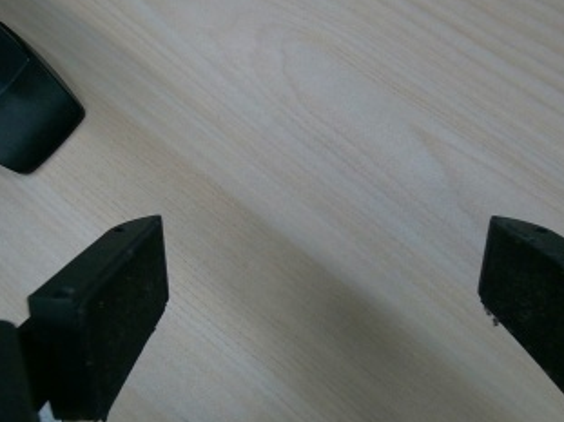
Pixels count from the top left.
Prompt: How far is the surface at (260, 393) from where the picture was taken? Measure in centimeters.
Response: 14.6 centimeters or so.

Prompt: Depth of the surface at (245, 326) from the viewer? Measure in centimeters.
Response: 15.1 centimeters or so.

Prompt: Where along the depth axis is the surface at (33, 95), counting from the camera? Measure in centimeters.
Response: 16.5 centimeters, roughly.

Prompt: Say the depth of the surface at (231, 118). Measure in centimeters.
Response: It's roughly 17.0 centimeters from the lens.

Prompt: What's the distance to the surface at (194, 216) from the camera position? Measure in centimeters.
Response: Roughly 16.2 centimeters from the viewpoint.

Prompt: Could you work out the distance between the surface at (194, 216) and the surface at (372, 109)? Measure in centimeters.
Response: Estimated: 8.7 centimeters.

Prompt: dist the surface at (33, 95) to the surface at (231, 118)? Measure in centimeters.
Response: Close to 8.2 centimeters.

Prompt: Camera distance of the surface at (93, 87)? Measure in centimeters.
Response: Its depth is about 17.8 centimeters.

